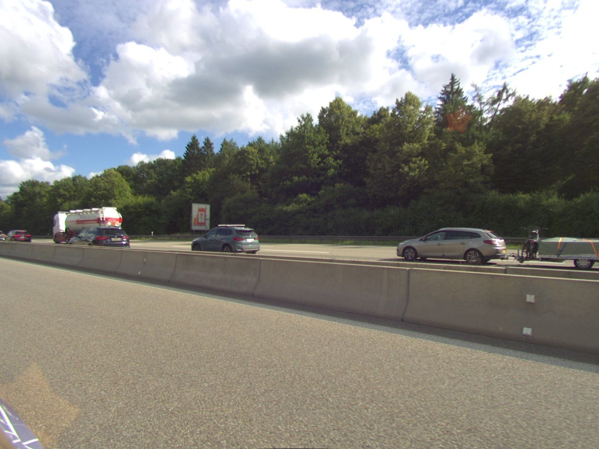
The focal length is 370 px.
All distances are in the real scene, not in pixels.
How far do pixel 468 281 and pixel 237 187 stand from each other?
6126 centimetres

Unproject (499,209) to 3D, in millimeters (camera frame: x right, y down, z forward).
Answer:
(16225, -1164, 30422)

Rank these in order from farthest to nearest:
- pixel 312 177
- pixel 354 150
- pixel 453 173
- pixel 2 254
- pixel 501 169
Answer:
pixel 312 177 > pixel 354 150 > pixel 501 169 > pixel 453 173 > pixel 2 254

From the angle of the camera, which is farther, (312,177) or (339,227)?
(312,177)

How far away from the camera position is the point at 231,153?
71.9 meters

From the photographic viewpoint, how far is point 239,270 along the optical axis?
346 inches

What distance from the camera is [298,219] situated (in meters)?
44.6

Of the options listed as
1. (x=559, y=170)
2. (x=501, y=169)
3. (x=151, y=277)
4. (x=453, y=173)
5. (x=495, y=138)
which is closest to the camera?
(x=151, y=277)

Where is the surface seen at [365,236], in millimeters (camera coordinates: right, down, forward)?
(6955, 1213, 39030)

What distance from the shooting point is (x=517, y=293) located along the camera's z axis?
5047 mm

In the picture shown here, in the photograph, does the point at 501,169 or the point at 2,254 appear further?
the point at 501,169

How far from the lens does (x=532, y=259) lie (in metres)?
14.2

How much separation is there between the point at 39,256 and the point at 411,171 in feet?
106

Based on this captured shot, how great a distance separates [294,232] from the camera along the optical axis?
1790 inches

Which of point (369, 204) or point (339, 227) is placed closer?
point (339, 227)

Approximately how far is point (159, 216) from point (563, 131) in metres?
67.1

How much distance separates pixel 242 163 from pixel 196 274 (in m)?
58.0

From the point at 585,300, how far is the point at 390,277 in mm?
2590

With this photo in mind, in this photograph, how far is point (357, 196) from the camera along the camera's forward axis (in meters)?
44.0

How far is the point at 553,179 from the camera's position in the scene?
3746 centimetres

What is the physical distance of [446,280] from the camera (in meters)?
5.63

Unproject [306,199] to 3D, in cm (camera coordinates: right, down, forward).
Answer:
(85, -299, 4609)

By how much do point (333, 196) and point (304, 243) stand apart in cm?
739
